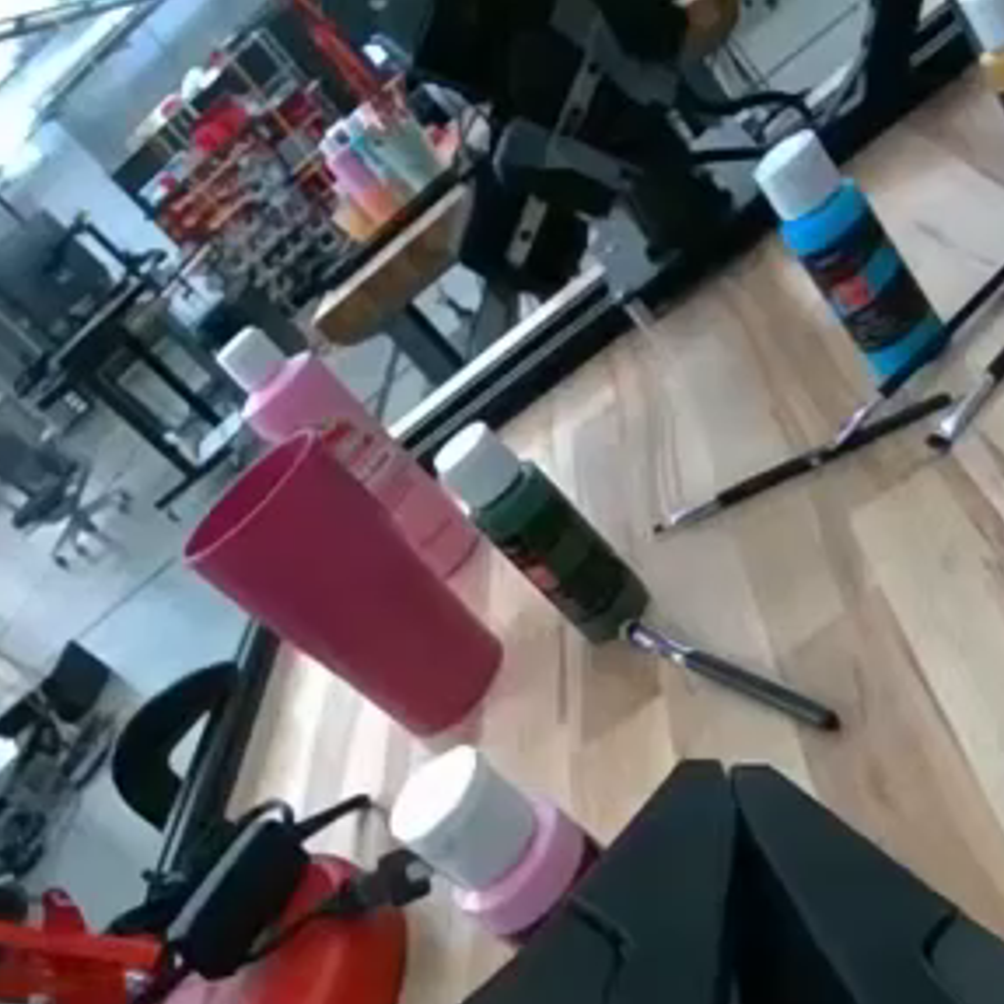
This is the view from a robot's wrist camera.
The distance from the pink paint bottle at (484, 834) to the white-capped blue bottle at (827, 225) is 28.4 centimeters.
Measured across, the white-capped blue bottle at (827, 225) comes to 3.2 centimeters.
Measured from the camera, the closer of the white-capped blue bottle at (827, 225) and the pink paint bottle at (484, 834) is the pink paint bottle.
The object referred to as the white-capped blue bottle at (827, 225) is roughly 9.6 centimeters long.
